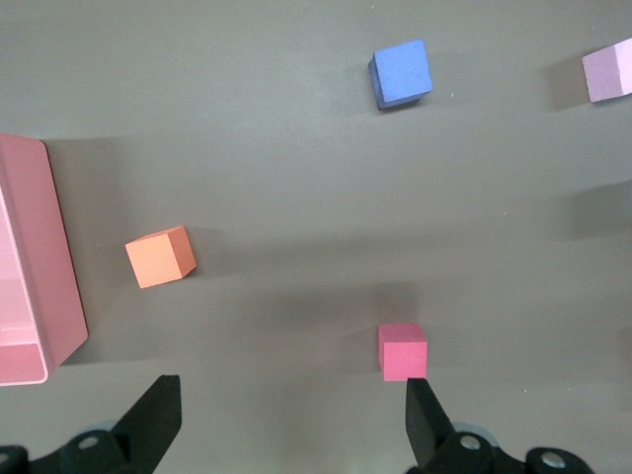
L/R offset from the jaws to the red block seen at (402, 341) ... right: 12.4 centimetres
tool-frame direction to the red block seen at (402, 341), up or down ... down
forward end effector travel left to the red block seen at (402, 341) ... 35.3 centimetres
